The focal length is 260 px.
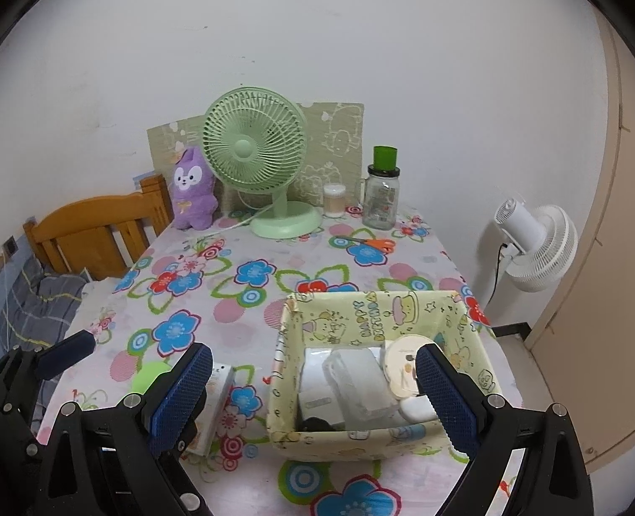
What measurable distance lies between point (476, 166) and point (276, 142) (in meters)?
0.594

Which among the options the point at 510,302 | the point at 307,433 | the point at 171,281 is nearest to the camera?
the point at 307,433

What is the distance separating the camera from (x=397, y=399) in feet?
0.747

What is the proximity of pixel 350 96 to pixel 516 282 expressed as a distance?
0.696m

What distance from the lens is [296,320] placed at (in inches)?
10.53

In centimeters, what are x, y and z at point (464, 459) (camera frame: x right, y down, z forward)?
(16.2, 21.4, 18.1)

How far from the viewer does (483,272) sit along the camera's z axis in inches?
33.55

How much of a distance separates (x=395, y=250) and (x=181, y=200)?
1.727ft

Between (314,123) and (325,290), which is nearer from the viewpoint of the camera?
(325,290)

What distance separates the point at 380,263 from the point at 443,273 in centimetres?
12.5

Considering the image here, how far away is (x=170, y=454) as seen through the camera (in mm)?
64

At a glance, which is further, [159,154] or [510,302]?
[510,302]

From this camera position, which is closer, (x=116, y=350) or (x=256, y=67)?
(x=116, y=350)

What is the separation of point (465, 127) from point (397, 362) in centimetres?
66.5

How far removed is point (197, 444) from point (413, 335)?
0.888 feet

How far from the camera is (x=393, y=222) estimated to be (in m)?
0.582

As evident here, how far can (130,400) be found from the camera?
60 mm

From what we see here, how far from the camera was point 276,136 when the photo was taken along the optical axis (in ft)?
1.324

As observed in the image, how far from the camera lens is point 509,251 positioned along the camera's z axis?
60.7 centimetres

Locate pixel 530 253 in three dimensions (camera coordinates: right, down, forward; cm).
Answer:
(61.5, -2.5, 56.1)

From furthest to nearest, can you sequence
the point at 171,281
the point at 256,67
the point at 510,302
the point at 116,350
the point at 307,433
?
the point at 510,302, the point at 256,67, the point at 171,281, the point at 116,350, the point at 307,433

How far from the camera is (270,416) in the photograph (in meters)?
0.160

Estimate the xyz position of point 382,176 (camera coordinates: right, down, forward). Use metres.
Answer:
(0.137, -0.174, 0.518)
